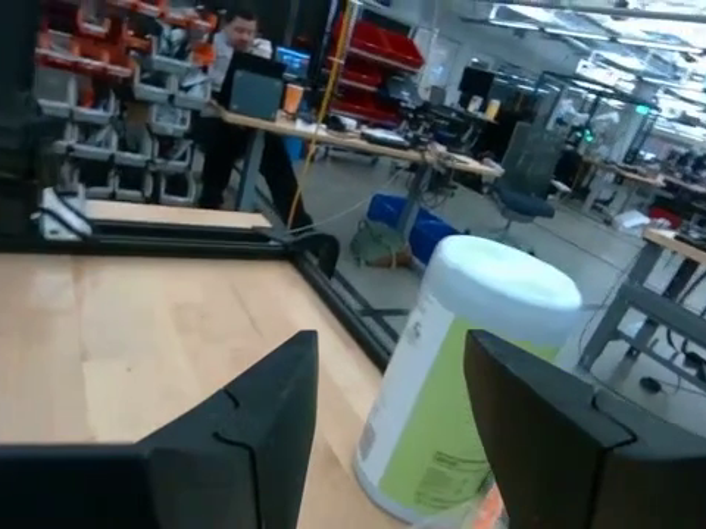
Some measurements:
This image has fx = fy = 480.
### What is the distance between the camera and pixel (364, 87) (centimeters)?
About 441 centimeters.

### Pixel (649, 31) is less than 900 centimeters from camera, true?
yes

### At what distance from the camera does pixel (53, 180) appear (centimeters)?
53 centimeters or so.

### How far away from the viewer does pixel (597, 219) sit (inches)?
Roughly 216 inches from the viewpoint.

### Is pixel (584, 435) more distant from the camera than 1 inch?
yes

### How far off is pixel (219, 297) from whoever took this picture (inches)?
About 23 inches.

